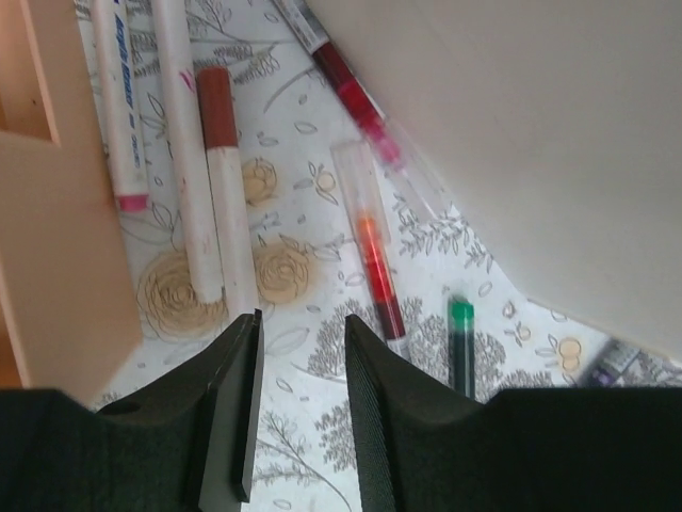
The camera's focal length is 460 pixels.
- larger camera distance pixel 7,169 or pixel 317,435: pixel 317,435
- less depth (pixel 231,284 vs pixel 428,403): pixel 428,403
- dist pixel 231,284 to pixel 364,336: 8.8 centimeters
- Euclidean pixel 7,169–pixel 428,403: 11.0 centimeters
